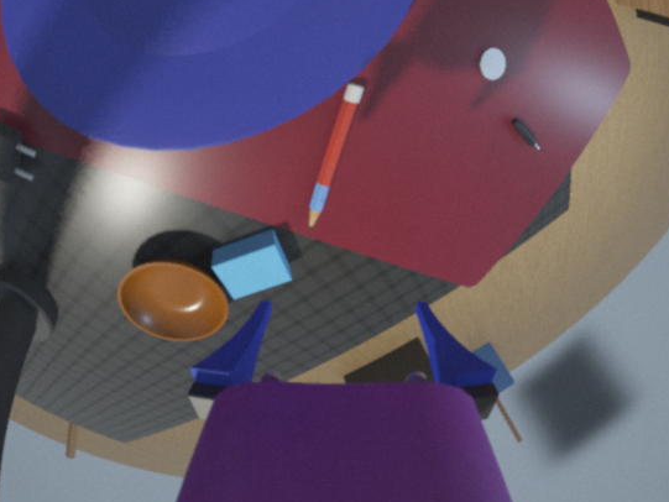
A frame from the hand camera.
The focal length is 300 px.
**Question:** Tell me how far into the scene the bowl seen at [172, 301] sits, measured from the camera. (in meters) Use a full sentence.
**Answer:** Relative to the camera, the bowl seen at [172, 301] sits at a depth of 0.242 metres.

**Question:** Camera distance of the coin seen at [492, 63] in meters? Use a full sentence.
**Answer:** The range from the camera to the coin seen at [492, 63] is 0.173 metres.

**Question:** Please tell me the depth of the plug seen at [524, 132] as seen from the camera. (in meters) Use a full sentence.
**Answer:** The camera is separated from the plug seen at [524, 132] by 0.211 metres.

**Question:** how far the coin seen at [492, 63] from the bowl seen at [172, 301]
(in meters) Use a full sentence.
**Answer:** The actual distance between the coin seen at [492, 63] and the bowl seen at [172, 301] is close to 0.328 metres.

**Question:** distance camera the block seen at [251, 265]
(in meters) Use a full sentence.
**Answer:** The block seen at [251, 265] is at a depth of 0.218 metres.

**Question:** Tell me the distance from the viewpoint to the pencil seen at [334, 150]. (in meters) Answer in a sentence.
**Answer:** The camera's distance to the pencil seen at [334, 150] comes out to 0.188 metres.

